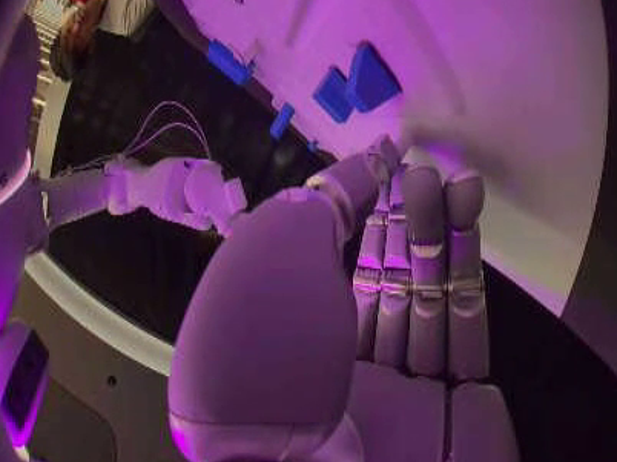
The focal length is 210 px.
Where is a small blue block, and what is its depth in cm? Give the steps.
Location: (370, 83)
Opposite edges: (352, 61), (382, 102)
Size in pixels = √((382 − 352)² + (102 − 61)²) = 51 px
Real size ≈ 1.8 cm
Distance = focal length × real size ÷ size in pixels = 210 × 1.8 ÷ 51 = 7.4 cm
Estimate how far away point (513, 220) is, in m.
0.094
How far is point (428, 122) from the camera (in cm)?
9.3
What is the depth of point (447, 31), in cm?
4.7
